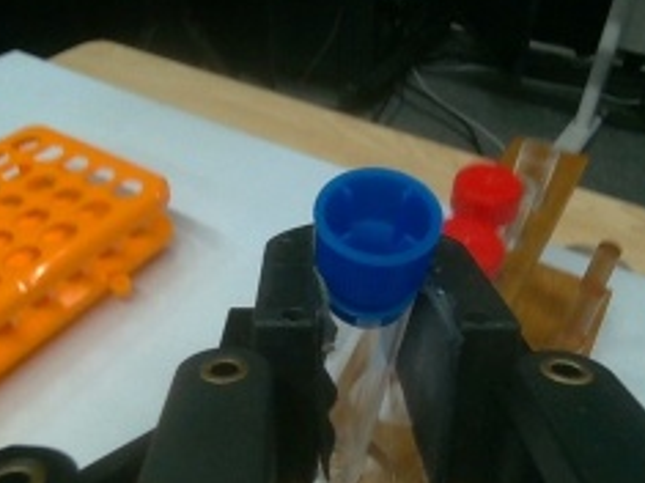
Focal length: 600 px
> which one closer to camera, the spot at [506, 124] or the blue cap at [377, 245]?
The blue cap at [377, 245].
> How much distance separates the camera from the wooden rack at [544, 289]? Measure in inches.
12 in.
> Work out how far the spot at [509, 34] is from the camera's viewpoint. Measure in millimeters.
1646 mm.
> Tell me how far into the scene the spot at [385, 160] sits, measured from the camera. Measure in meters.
0.47 m.
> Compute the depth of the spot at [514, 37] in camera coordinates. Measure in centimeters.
161 cm.
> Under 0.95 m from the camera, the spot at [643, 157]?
No.
